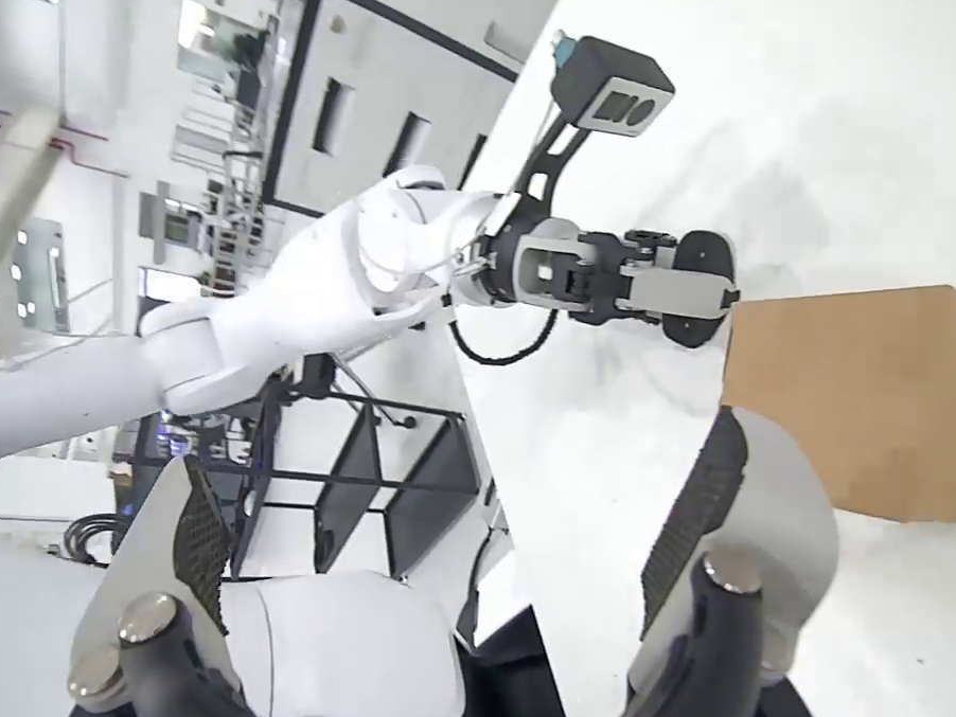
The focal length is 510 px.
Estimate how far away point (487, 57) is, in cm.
78.5
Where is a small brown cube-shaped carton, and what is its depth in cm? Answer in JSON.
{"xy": [886, 388], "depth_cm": 17.3}
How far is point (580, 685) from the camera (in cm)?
39.6
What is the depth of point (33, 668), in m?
0.33
